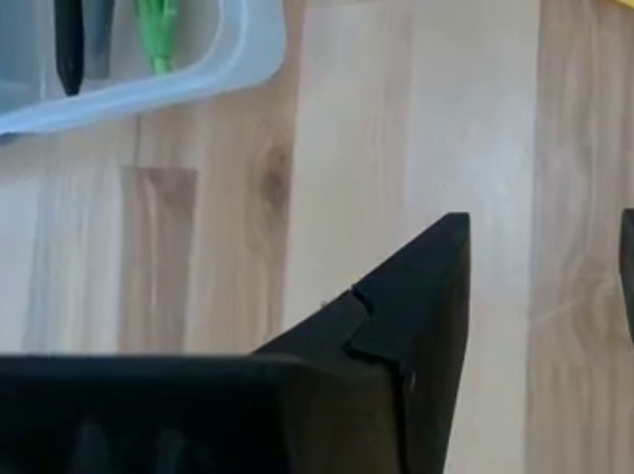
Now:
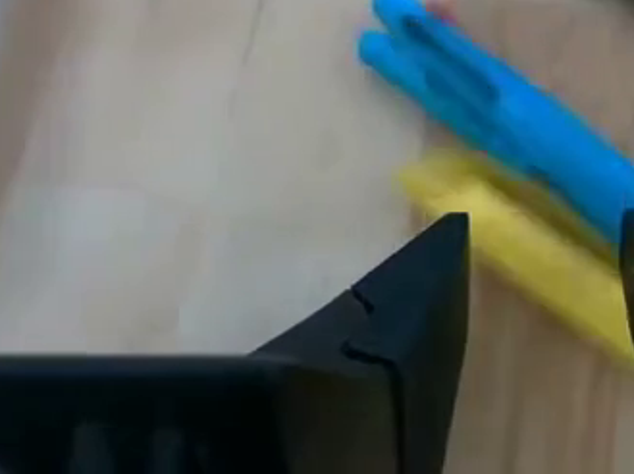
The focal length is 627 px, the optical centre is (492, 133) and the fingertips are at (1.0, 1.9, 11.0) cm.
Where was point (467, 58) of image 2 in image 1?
out of view
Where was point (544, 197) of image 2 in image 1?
out of view
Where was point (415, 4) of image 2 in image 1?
out of view
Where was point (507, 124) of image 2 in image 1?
out of view
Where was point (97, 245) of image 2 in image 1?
[355, 37]
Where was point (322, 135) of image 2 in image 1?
out of view
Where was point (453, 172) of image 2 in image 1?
out of view
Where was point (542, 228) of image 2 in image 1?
out of view
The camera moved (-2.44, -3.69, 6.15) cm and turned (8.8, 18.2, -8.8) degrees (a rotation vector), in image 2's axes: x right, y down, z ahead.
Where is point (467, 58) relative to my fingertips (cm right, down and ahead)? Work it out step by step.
In image 1: out of view, so can't triangulate
Depth by eye: about 12.7 cm
Right of the camera = (x - centre x) * depth / focal length = (467 - 492) * 12.7 / 627 = -0.5 cm
Down from the camera = (y - centre y) * depth / focal length = (58 - 133) * 12.7 / 627 = -1.5 cm
Offset = (right, down, depth) - fingertips = (-0.5, -1.5, 12.7) - (1.0, 1.9, 11.0) = (-1.5, -3.4, 1.7) cm
Between the fingers? no
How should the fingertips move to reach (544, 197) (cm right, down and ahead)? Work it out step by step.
In image 1: out of view, so can't triangulate
Depth by eye: about 12.4 cm
Right of the camera = (x - centre x) * depth / focal length = (544 - 492) * 12.4 / 627 = 1.0 cm
Down from the camera = (y - centre y) * depth / focal length = (197 - 133) * 12.4 / 627 = 1.3 cm
Offset = (right, down, depth) - fingertips = (1.0, 1.3, 12.4) - (1.0, 1.9, 11.0) = (0.0, -0.6, 1.4) cm
Between the fingers? no
